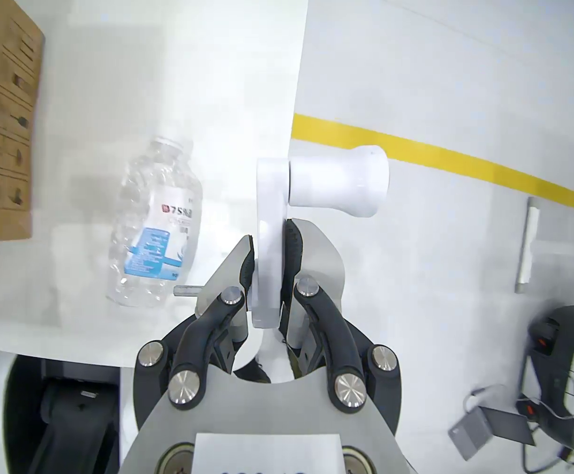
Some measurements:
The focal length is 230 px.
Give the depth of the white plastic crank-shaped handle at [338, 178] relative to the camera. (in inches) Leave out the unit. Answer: 4.2
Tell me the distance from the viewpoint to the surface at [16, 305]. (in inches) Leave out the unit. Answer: 8.5
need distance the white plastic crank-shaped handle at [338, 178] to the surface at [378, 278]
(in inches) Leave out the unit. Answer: 37.9
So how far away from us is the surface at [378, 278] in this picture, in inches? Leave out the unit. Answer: 38.5
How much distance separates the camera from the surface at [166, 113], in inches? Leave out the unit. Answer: 9.5
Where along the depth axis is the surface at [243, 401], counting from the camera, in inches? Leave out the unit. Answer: 2.3
